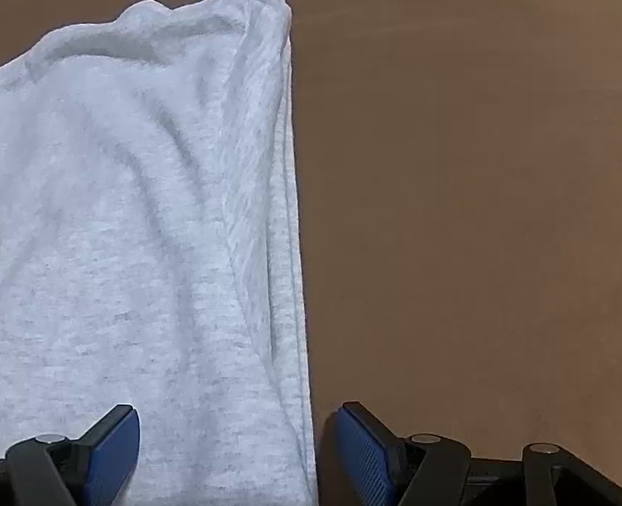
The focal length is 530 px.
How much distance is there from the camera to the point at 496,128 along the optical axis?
0.711 ft

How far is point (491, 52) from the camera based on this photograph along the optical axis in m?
0.244

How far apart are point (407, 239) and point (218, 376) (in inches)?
3.22

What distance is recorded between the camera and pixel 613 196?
0.187m

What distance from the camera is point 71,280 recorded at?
0.662 feet

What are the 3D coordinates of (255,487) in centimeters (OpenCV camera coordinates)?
(-1.5, 6.7, 14.5)

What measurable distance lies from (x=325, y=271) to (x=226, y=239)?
1.46 inches

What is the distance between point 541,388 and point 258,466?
0.089 meters

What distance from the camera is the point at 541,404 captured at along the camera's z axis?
0.151m

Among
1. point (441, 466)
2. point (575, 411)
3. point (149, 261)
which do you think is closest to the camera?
point (441, 466)

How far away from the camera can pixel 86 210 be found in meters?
0.222

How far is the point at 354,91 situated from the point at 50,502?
0.218 m

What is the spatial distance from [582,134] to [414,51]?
0.093 metres

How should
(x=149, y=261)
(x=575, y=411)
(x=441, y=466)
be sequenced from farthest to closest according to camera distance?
1. (x=149, y=261)
2. (x=575, y=411)
3. (x=441, y=466)

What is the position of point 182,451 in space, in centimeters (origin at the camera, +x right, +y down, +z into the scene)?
(-3.8, 6.0, 15.6)

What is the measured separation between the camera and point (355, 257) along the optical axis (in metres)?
0.194

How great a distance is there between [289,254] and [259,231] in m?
0.014

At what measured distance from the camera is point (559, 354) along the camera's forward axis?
158 millimetres

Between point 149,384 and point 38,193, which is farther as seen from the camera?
point 38,193

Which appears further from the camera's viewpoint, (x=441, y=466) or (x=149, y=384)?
(x=149, y=384)

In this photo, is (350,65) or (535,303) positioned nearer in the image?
(535,303)

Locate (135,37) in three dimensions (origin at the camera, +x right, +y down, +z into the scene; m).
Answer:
(-0.094, -0.123, 0.278)

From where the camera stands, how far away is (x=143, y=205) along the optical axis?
216 mm
